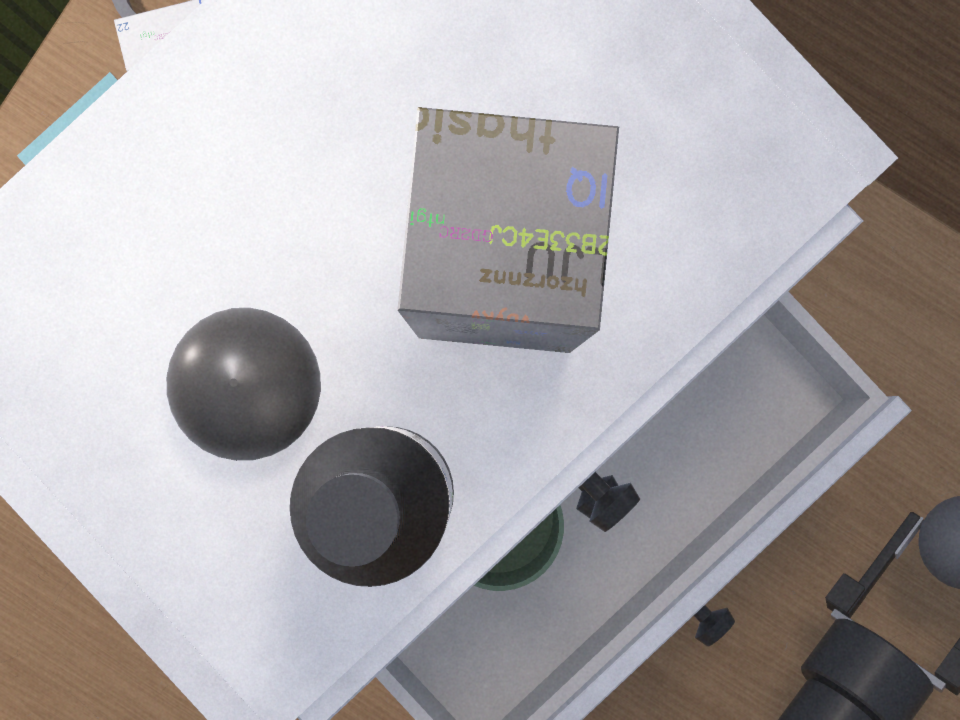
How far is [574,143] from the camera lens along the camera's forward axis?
24.56 inches

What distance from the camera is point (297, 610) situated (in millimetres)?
834

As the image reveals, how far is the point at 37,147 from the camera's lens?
1.49 m

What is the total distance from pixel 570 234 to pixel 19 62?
1744 millimetres

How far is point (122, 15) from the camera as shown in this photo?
147.6cm

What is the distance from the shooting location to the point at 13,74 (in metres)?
2.24

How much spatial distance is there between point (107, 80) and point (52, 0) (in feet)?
2.54

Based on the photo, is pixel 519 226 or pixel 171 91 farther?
pixel 171 91

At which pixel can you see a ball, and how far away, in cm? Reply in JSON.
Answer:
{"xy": [243, 384], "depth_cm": 77.1}

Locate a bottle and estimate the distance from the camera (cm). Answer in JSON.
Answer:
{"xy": [371, 504], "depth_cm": 60.5}

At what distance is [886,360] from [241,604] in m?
0.80

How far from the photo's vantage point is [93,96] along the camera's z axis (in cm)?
149.6

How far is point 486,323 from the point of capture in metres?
0.65

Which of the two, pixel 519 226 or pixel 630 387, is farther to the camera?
pixel 630 387

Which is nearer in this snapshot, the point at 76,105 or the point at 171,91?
the point at 171,91

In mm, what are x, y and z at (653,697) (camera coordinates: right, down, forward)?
(139, 270, 1482)

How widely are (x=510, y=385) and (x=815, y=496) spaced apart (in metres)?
0.34

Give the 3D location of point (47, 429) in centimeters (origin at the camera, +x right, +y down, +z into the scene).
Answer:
(-19.6, 3.1, 83.7)

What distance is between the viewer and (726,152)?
33.10 inches
